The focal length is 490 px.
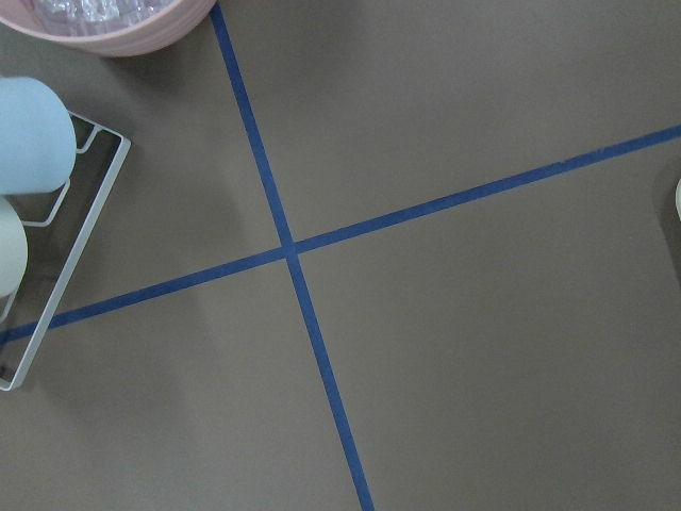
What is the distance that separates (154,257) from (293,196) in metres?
0.124

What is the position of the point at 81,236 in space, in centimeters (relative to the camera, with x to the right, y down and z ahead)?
(-21.0, -1.7, 40.0)

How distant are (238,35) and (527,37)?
23.7 centimetres

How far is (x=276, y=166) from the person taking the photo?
0.407m

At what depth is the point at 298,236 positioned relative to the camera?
406mm

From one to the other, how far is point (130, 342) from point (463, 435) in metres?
0.282

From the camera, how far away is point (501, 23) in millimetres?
406

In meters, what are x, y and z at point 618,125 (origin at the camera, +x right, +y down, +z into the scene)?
(0.227, -0.109, 0.403)

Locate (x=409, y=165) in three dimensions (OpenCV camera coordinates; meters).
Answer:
(0.056, -0.076, 0.405)

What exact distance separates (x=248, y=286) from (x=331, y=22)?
228 mm

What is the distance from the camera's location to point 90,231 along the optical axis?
1.337 ft

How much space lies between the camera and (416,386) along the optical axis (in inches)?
15.86

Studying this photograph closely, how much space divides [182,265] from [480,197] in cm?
25.0

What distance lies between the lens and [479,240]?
40.4 centimetres

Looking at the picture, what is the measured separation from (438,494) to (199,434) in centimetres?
20.1

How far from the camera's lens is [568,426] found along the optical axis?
1.315ft

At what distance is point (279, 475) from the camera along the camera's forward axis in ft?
1.322

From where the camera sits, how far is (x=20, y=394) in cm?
40.6
